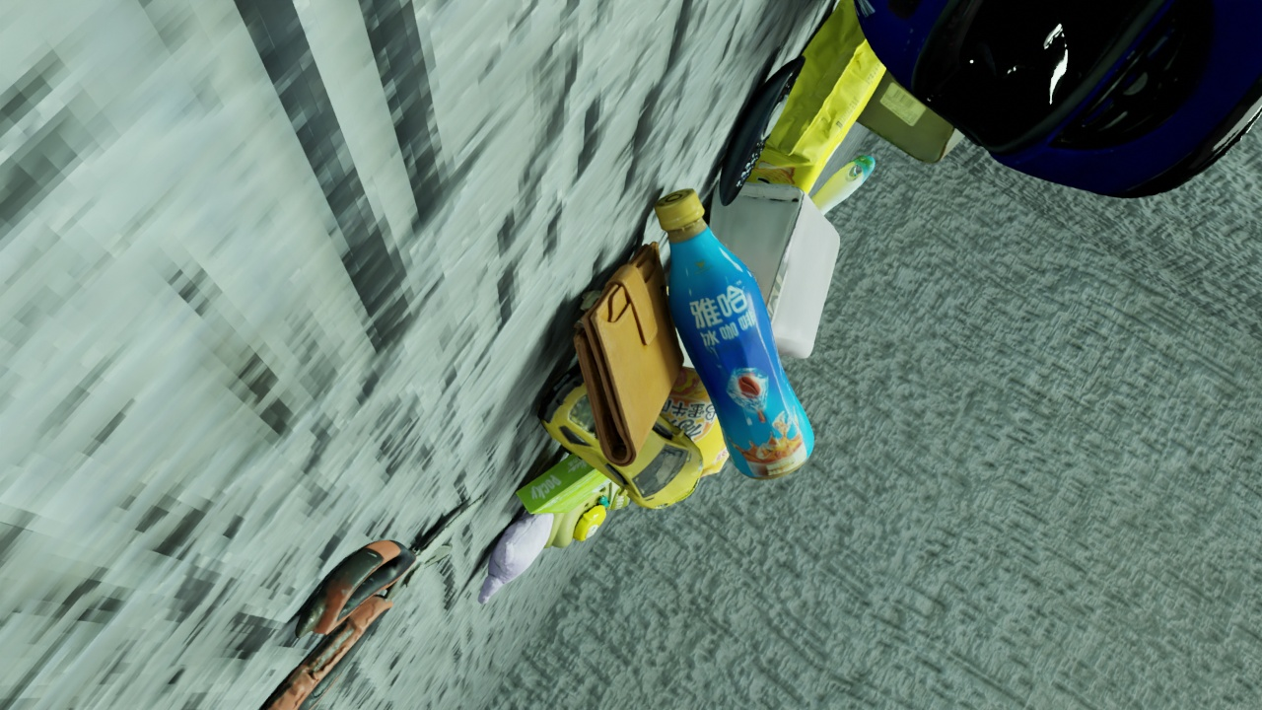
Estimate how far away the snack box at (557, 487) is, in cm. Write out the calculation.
Edge pixels: (527, 512), (592, 467)
Physical size: about 7.5 cm
Size in pixels = sqrt((592 - 527)^2 + (512 - 467)^2) = 79 px
Focal length: about 900 px
Distance = focal length * physical size / size in pixels = 900 * 7.5 / 79 = 85.4 cm
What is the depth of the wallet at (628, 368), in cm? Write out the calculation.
Edge pixels: (653, 242), (616, 465)
Physical size: about 15.1 cm
Size in pixels = sqrt((653 - 616)^2 + (465 - 242)^2) = 226 px
Distance = focal length * physical size / size in pixels = 900 * 15.1 / 226 = 60.1 cm
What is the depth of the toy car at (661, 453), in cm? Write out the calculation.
Edge pixels: (555, 383), (693, 492)
Physical size: about 13.0 cm
Size in pixels = sqrt((693 - 555)^2 + (492 - 383)^2) = 176 px
Distance = focal length * physical size / size in pixels = 900 * 13.0 / 176 = 66.5 cm
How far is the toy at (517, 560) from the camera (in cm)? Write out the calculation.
Edge pixels: (548, 513), (480, 603)
Physical size: about 10.9 cm
Size in pixels = sqrt((548 - 480)^2 + (603 - 513)^2) = 113 px
Distance = focal length * physical size / size in pixels = 900 * 10.9 / 113 = 86.8 cm
